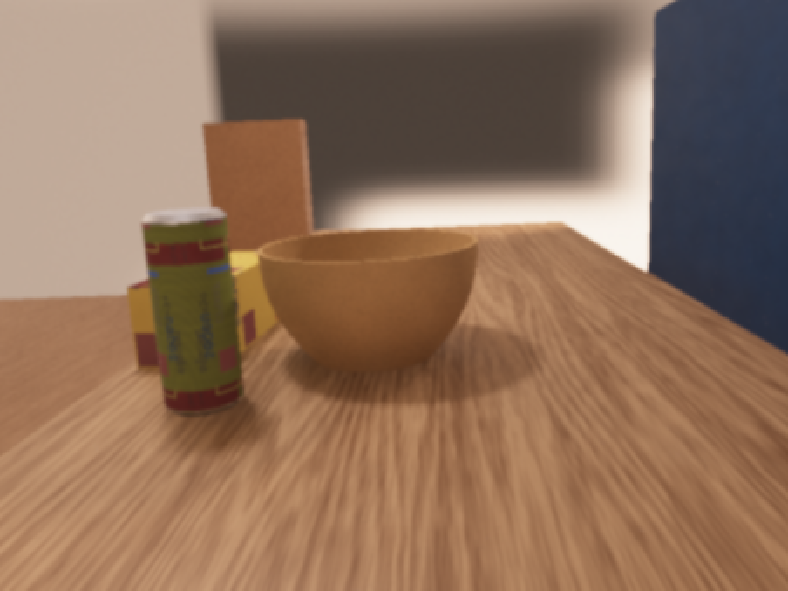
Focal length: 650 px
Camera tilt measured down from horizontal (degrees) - 13 degrees
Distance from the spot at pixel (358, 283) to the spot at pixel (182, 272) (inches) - 4.5 inches
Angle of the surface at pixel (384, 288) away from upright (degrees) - 7 degrees
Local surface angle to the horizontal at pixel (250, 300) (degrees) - 90 degrees
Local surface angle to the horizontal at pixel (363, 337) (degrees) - 63 degrees
